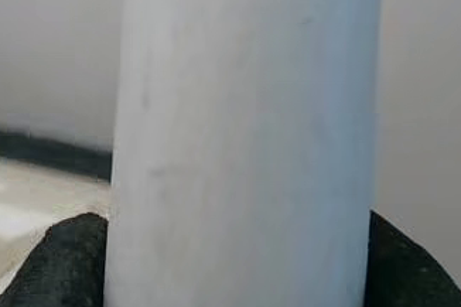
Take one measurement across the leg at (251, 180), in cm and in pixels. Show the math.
Actual span ≈ 3.2 cm
Opposite edges: (112, 174), (372, 186)
Apparent span = √((372 − 112)² + (186 − 174)²) = 260 px
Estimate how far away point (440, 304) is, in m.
0.06
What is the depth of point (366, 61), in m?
0.07
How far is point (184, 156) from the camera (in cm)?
6.3
